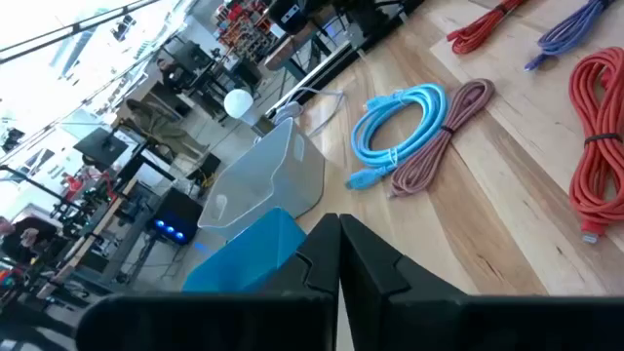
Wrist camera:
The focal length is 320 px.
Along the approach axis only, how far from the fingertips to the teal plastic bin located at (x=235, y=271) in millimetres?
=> 258 millimeters
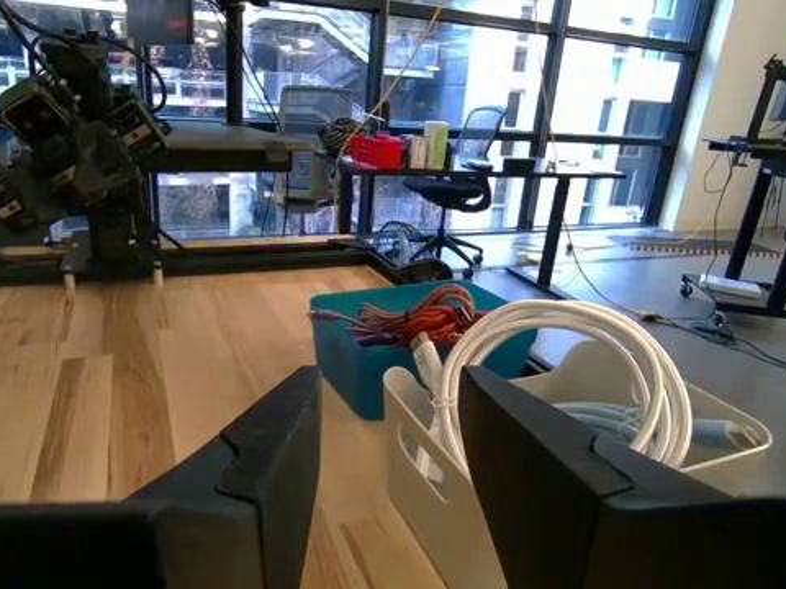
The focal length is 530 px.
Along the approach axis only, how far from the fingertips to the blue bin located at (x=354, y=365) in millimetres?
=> 277 millimeters
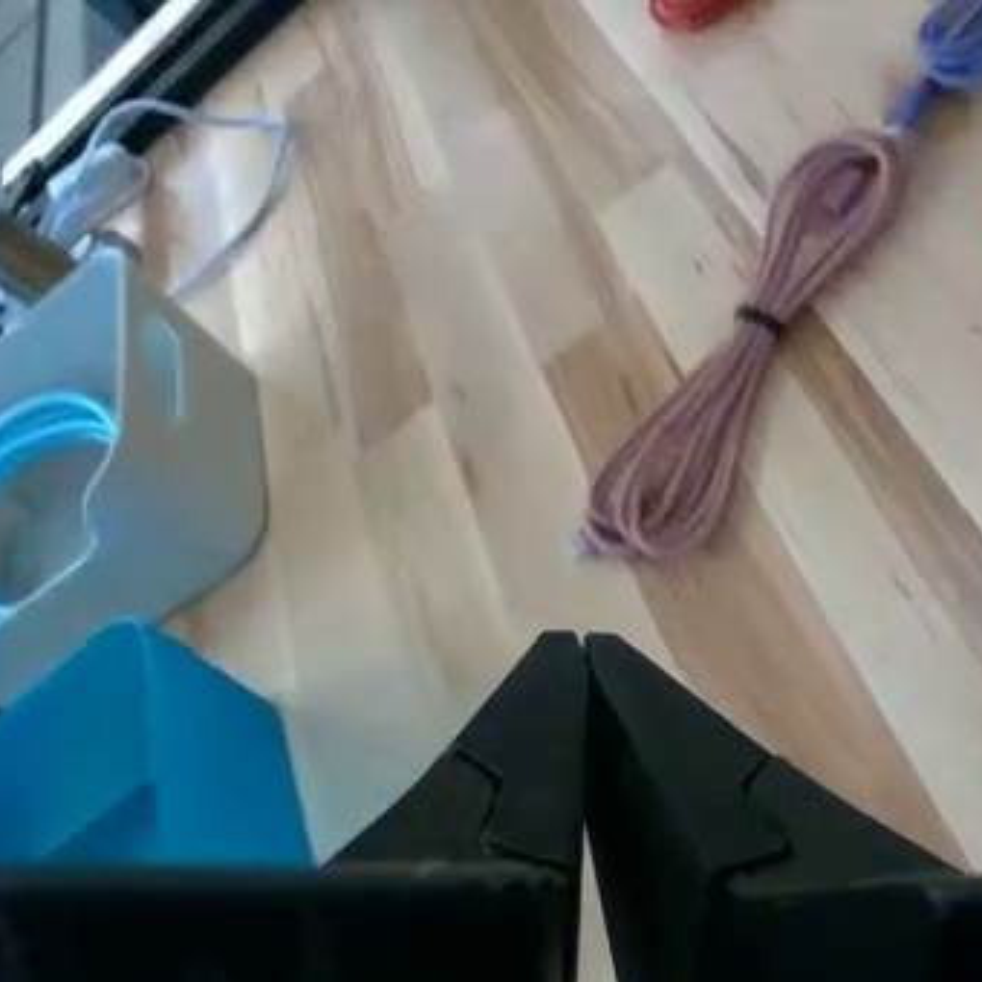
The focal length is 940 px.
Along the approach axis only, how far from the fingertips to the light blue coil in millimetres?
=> 343 millimeters
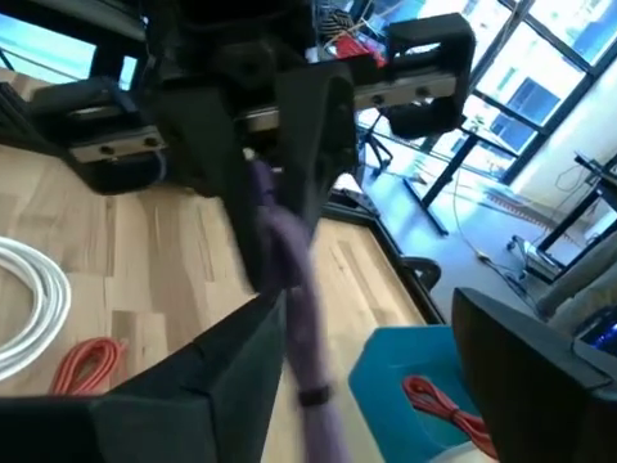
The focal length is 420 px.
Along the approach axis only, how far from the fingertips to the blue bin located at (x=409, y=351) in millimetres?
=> 303 millimeters
